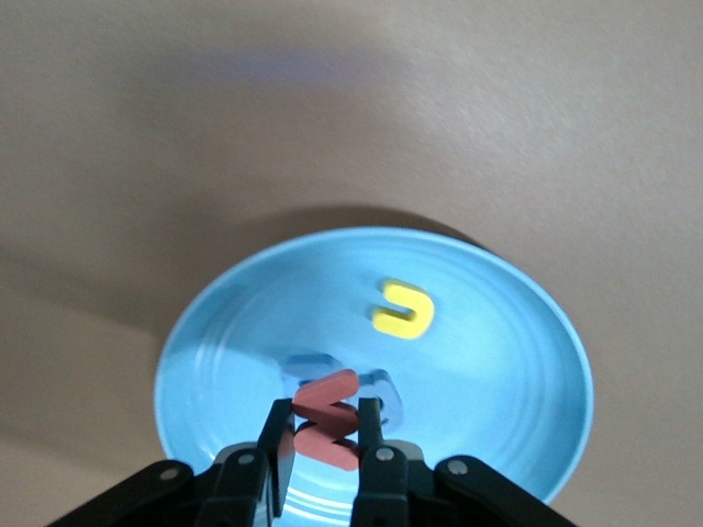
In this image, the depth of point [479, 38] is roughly 15.4 centimeters.
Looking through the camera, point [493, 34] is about 15.3 centimeters away.
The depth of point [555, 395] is 19.9 centimeters.
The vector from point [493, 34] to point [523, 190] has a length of 6.0 centimeters.
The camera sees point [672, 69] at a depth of 15.6 centimeters.
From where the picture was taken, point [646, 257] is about 18.4 centimeters away.
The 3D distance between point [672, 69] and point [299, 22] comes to 13.9 centimeters.
